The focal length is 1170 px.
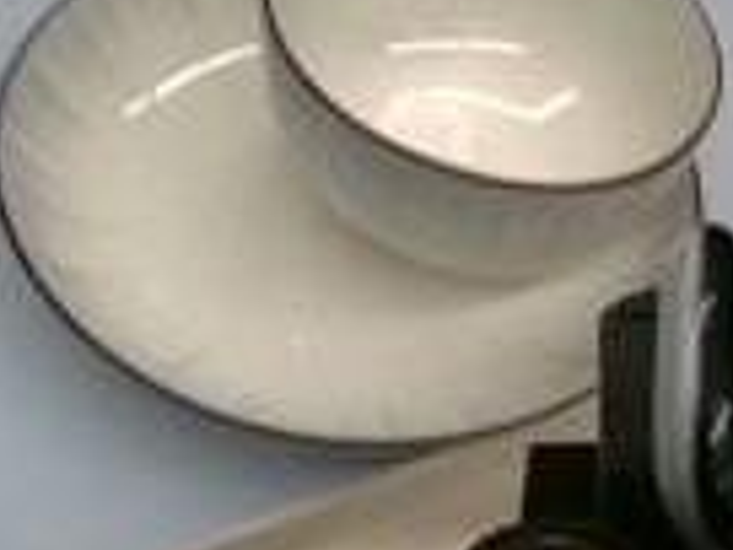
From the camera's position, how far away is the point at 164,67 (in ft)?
1.182

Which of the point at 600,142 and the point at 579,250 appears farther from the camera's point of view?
the point at 600,142

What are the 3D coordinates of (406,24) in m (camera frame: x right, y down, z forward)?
(0.013, -0.069, 0.340)

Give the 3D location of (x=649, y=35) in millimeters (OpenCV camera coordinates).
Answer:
(77, -66, 319)

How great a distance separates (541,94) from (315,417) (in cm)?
11.6

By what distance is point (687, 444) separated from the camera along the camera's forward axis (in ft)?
0.271

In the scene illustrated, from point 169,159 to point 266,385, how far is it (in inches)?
3.11

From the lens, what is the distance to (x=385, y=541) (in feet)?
0.923

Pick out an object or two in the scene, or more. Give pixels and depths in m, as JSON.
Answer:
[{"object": "spoon", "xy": [719, 450], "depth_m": 0.082}]

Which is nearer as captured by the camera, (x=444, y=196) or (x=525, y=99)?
(x=444, y=196)

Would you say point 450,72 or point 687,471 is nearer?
point 687,471

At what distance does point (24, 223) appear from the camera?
0.303 meters

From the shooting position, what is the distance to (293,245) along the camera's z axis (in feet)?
1.092

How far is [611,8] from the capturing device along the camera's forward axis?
0.328 metres

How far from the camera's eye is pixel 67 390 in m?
0.305

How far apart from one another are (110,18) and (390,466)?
14.8 cm

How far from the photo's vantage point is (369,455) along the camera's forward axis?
0.985 feet
